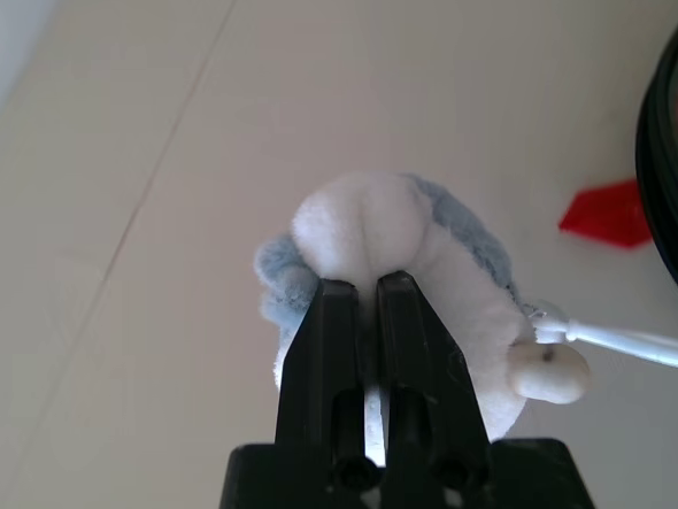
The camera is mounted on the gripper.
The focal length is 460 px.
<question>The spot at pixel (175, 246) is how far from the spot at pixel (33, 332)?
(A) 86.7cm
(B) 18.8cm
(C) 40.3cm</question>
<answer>B</answer>
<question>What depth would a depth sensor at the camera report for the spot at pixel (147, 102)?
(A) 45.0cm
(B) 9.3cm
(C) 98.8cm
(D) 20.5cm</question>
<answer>A</answer>
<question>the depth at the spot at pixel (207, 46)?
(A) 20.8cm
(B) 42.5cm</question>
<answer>B</answer>
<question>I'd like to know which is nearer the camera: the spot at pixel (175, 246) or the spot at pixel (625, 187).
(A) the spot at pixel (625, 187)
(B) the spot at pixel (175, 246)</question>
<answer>A</answer>
